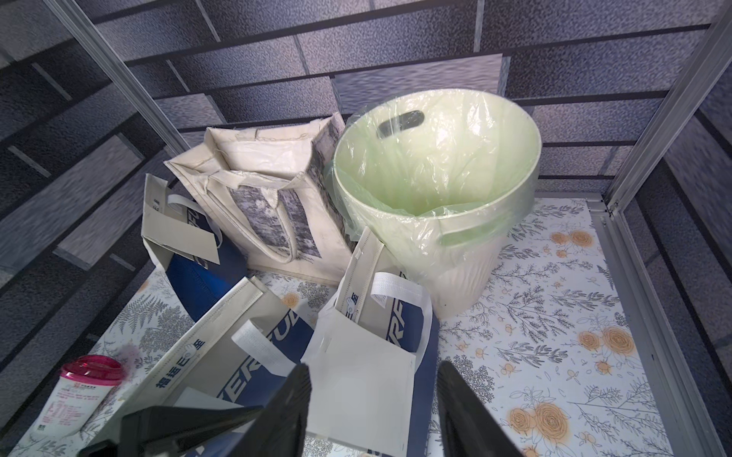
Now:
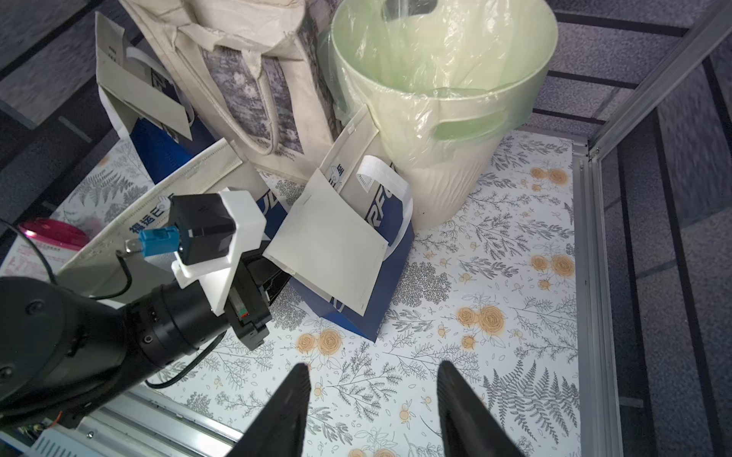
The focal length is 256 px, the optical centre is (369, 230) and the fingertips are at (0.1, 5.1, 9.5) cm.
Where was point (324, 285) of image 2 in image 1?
[359, 440]
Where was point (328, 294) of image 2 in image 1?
[364, 448]
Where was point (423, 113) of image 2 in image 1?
[425, 233]
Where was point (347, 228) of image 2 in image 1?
[370, 357]
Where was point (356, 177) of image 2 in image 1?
[371, 297]
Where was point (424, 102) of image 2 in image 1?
[424, 223]
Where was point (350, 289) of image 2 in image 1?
[386, 433]
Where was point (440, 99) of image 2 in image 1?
[439, 217]
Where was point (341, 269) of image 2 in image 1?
[372, 412]
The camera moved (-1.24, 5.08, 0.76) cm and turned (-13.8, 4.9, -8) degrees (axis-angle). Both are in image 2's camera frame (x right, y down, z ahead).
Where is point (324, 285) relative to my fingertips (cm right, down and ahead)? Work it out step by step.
Same point in image 1: (359, 440)
Lens distortion: small, but non-square pixels can throw off triangulation
Estimated depth: about 24.5 cm
Right of the camera: about -4.3 cm
Down from the camera: about 4.9 cm
From the fingertips = (right, down, depth) - fingertips = (-4.3, 4.9, 24.5) - (0.1, 5.1, 9.5) = (-4.4, -0.2, 15.0) cm
If I closed now, would that point be between the fingertips? no
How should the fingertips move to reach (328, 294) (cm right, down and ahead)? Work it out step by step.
Same point in image 1: (364, 448)
Lens distortion: small, but non-square pixels can throw off triangulation
Estimated depth: about 25.6 cm
Right of the camera: about -4.1 cm
Down from the camera: about 6.0 cm
From the fingertips = (right, down, depth) - fingertips = (-4.1, 6.0, 25.6) - (0.1, 5.1, 9.5) = (-4.2, 0.9, 16.1) cm
If I closed now, would that point be between the fingertips? no
